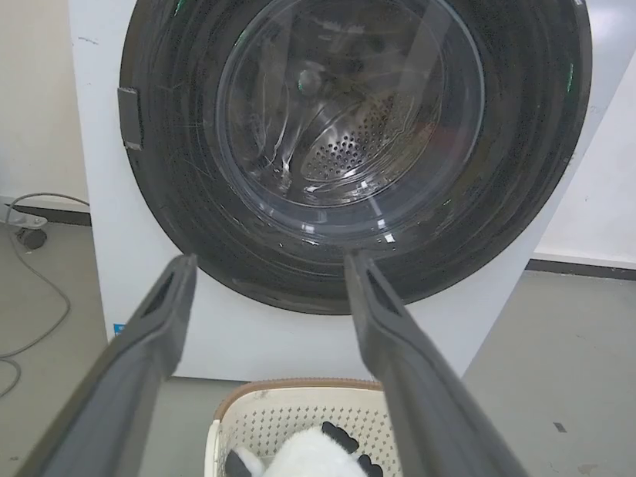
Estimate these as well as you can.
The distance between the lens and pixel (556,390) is 818 millimetres.
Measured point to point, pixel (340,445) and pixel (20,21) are 1049 millimetres apart.
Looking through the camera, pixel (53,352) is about 647 millimetres away.
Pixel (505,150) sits 454 millimetres from the camera.
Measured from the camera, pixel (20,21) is 754 millimetres away.
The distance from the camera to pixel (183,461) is 535 millimetres.
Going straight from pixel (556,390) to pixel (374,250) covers 594 millimetres.
